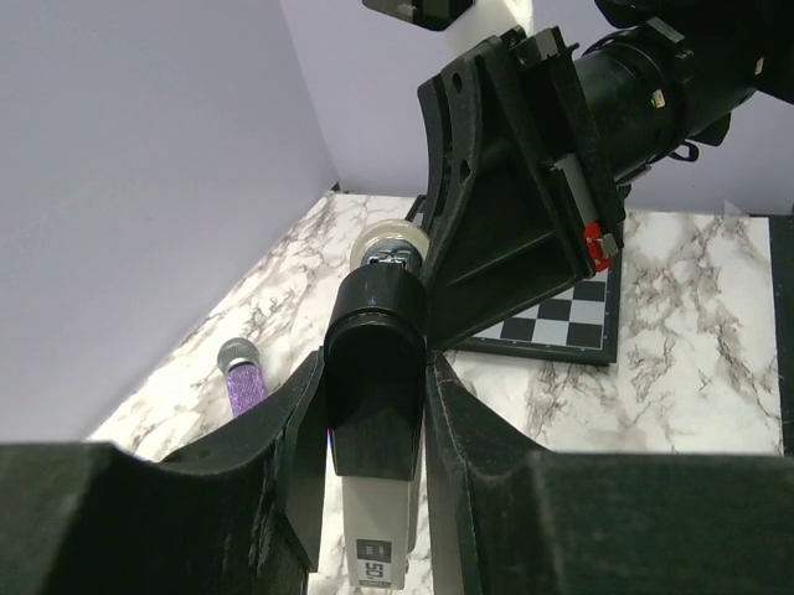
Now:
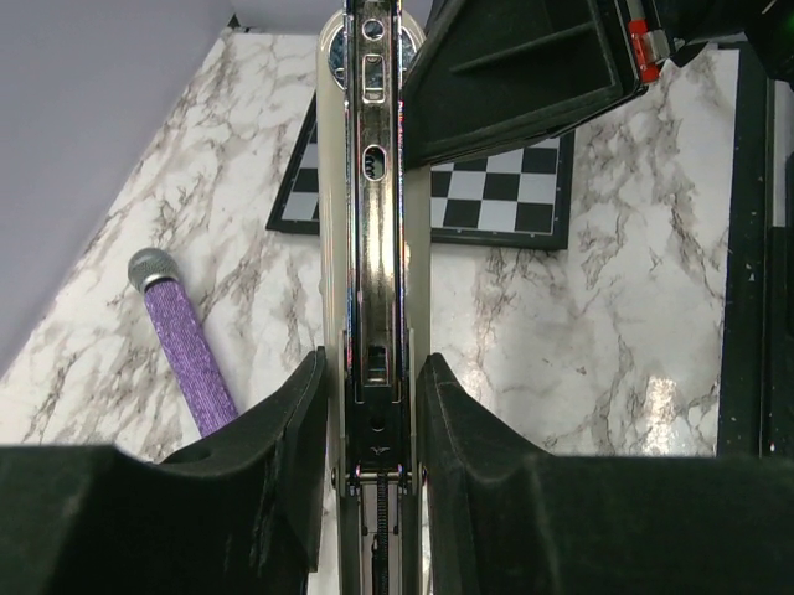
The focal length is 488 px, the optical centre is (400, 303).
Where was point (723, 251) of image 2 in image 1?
[774, 376]
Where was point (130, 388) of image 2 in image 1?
hidden
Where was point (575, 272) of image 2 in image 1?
[624, 386]
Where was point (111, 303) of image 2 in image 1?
[194, 385]
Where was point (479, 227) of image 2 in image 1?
[533, 340]
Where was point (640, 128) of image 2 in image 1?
[682, 272]
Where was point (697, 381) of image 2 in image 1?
hidden
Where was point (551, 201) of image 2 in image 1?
[600, 322]
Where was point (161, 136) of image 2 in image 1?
[264, 261]
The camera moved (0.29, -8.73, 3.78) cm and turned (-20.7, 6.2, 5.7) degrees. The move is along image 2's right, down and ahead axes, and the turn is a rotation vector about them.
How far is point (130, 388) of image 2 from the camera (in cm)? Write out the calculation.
In image 1: hidden, so can't triangulate
Depth: about 50.2 cm
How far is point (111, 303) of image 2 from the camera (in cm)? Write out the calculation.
In image 1: (194, 385)
Lens distortion: small
Without the rotation = (194, 385) rotated by (20.7, -6.2, -5.7) degrees = (130, 231)
Shift in y = 231 - 303 = -72 px
Pixels from centre = 231 - 303 = -72 px
Depth = (focal length * move down - pixels from centre * move ahead) / shift = (488 * (-8.73) - (-72) * 3.78) / (-72) = (-4260.24 - (-272.16)) / (-72) = -3988.08 / (-72) = 55.4 cm
